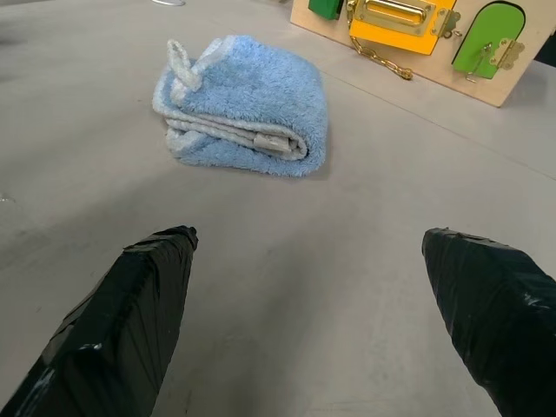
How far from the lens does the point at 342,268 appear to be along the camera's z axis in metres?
0.175

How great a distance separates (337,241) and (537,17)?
32.4cm

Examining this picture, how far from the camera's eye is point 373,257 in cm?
18.4

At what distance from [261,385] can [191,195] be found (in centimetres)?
11.0

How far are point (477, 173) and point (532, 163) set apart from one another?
70 mm

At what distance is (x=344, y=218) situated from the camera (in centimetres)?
20.3

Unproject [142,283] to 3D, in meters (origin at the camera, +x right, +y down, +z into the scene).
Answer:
(-0.025, 0.015, 0.066)

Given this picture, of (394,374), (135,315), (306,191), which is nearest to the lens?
(135,315)

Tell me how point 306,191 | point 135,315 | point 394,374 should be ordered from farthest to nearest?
1. point 306,191
2. point 394,374
3. point 135,315

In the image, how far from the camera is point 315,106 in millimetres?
239

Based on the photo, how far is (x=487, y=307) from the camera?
7.0cm

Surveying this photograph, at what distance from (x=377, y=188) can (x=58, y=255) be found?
0.186 metres

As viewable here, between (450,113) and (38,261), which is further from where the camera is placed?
(450,113)

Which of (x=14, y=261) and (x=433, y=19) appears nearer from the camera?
(x=14, y=261)

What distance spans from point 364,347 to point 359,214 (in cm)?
8.5

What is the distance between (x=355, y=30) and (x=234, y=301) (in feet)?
1.152

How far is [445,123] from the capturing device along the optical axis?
1.054 ft

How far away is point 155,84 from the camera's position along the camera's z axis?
0.283 metres

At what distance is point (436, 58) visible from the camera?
0.382 meters

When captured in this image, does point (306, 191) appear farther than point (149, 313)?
Yes

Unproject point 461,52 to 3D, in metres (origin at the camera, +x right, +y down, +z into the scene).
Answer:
(0.199, -0.165, 0.362)

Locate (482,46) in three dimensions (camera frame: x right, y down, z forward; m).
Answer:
(0.215, -0.167, 0.351)

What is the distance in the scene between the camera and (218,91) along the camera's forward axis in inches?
8.84
